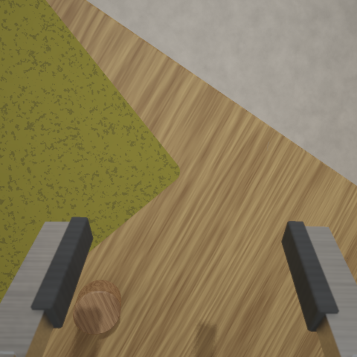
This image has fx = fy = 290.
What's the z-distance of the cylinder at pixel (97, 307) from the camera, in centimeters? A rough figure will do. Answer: 24 cm, roughly.
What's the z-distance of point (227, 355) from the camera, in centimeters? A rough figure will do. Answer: 29 cm, roughly.
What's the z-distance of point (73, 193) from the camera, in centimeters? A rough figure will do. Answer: 25 cm, roughly.
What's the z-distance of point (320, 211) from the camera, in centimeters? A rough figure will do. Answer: 30 cm, roughly.
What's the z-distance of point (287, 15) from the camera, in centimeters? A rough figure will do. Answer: 113 cm, roughly.
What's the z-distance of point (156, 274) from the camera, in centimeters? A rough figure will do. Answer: 27 cm, roughly.
